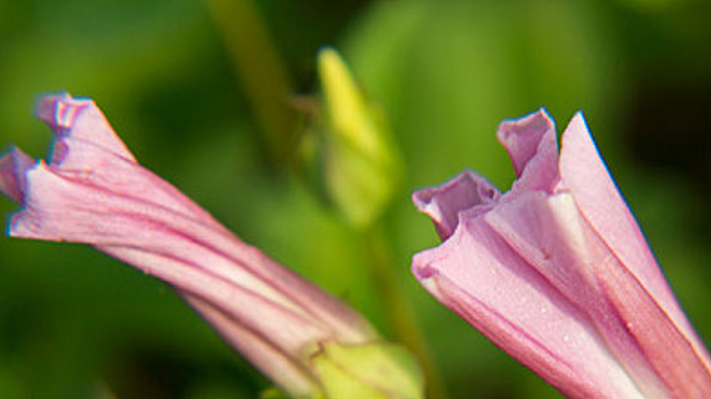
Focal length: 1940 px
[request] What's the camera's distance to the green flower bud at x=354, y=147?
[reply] 22.8 centimeters
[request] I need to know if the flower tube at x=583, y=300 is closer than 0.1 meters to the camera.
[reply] nope
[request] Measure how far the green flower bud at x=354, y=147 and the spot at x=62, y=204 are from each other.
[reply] 4.7 centimeters
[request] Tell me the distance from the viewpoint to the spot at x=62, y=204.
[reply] 19.1 centimeters
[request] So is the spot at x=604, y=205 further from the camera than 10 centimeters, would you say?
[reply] yep
